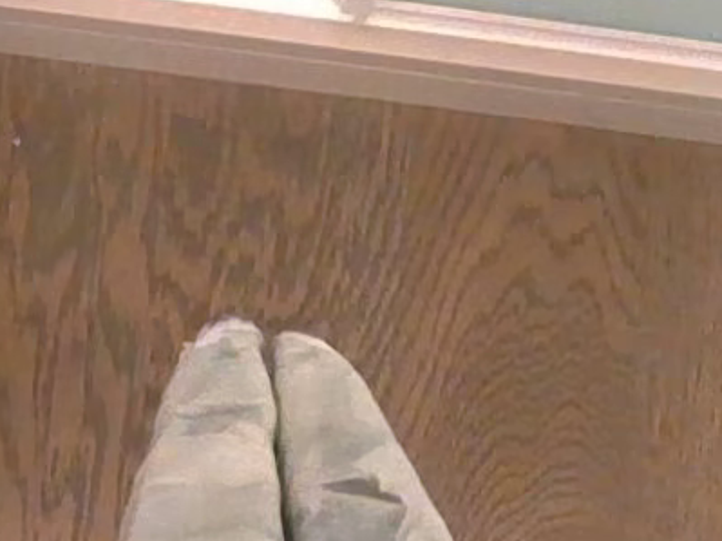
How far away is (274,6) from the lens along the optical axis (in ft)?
1.94

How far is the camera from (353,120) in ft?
2.18

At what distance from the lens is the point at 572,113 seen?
2.228 ft

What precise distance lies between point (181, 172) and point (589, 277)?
0.23 meters

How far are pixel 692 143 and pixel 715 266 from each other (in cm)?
7.0

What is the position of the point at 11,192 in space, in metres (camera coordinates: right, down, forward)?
(-0.189, -0.042, 0.615)

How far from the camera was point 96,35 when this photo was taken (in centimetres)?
61.5

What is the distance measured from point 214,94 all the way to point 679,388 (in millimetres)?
304

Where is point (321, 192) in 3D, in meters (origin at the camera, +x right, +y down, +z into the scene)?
(-0.024, -0.041, 0.652)

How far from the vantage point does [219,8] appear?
0.59m

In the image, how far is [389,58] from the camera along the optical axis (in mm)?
631

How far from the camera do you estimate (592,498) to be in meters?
0.66

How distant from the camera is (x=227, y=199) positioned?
64.0 cm

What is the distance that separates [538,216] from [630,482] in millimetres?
155

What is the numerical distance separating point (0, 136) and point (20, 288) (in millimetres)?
84

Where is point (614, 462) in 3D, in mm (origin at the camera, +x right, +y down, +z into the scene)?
(136, 107, 663)

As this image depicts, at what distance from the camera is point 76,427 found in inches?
23.53
